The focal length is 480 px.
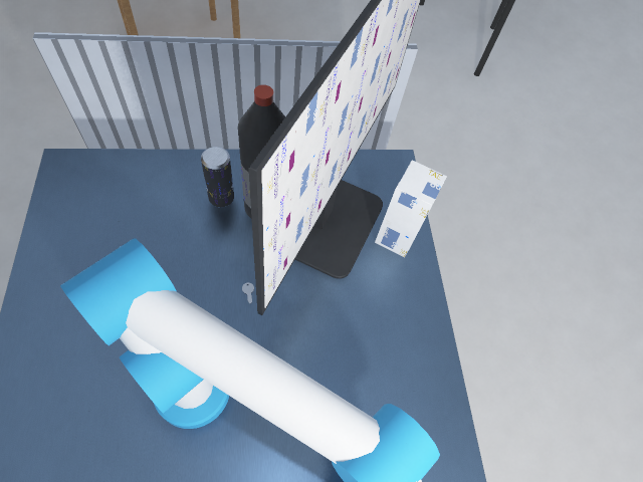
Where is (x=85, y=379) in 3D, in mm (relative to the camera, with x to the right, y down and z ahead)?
(-392, 230, 793)

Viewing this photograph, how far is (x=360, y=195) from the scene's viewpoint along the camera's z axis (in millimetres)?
1020

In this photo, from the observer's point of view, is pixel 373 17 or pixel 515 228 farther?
pixel 515 228

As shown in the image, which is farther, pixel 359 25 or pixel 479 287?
pixel 479 287

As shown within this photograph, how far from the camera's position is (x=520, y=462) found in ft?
4.52

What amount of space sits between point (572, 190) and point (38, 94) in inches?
85.12

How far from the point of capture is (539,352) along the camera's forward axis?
155.0 cm

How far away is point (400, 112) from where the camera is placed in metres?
2.03

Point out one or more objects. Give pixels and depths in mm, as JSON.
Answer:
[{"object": "box", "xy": [409, 207], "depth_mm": 834}, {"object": "monitor", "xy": [326, 154], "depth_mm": 652}, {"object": "can", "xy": [218, 176], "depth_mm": 889}]

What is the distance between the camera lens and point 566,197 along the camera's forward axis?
6.186 feet

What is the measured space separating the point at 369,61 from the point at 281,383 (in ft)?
1.45

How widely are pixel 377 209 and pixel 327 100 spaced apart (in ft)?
1.61

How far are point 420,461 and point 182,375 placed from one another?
31.1cm

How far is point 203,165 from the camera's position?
0.87m

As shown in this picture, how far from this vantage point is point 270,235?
56.1 centimetres

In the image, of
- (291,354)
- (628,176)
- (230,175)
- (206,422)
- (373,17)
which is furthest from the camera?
(628,176)

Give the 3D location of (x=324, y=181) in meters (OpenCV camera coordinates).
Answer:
(0.004, -0.091, 0.721)

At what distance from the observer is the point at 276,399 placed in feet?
1.87
